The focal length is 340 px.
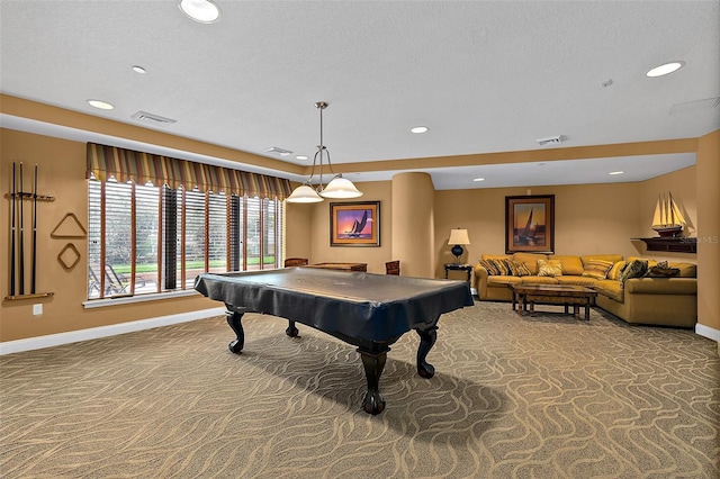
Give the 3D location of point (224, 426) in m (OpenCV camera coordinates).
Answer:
(-0.87, 1.20, 2.18)

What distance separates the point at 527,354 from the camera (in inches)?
137

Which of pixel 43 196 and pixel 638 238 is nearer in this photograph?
pixel 43 196

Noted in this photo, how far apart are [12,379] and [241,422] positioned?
7.15ft

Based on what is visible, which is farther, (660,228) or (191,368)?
(660,228)

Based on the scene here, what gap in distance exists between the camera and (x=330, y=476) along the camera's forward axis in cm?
174

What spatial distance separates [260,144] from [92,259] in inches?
97.3

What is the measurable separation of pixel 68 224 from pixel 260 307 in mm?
2728

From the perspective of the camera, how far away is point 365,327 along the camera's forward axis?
204 centimetres

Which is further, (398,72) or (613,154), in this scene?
(613,154)

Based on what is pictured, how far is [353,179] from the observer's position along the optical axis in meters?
6.57

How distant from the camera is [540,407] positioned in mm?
2404

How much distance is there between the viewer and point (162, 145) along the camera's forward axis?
4133 mm

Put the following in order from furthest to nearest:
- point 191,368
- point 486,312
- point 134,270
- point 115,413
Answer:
point 486,312, point 134,270, point 191,368, point 115,413

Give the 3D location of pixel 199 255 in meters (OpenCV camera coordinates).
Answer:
(-2.42, 0.25, 5.15)

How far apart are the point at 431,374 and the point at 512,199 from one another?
545 centimetres

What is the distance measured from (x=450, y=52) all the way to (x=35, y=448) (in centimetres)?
351

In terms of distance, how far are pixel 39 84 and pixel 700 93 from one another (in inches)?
219

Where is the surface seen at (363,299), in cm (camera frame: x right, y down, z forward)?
(3, 40, 225)

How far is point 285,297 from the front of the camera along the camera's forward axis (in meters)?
2.62

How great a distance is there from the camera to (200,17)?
6.34 ft

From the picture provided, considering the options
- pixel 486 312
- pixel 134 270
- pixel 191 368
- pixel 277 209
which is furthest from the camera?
pixel 277 209

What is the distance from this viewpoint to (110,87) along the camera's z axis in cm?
287
